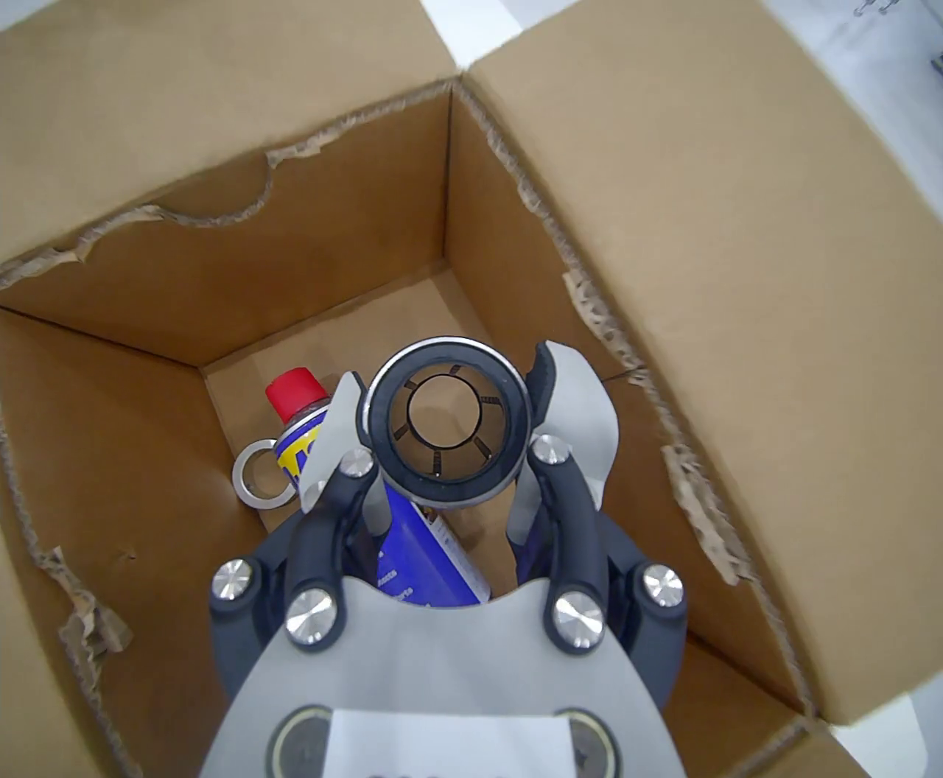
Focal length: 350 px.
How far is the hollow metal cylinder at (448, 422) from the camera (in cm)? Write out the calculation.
Physical size: about 5.0 cm
Edge pixels: (387, 361), (509, 483)
Apparent size = sqrt((509 - 387)^2 + (483 - 361)^2) = 173 px
Distance = focal length * physical size / apparent size = 350 * 5.0 / 173 = 10.1 cm
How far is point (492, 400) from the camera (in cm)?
10.9
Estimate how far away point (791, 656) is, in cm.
11.3
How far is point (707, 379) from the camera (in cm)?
12.0
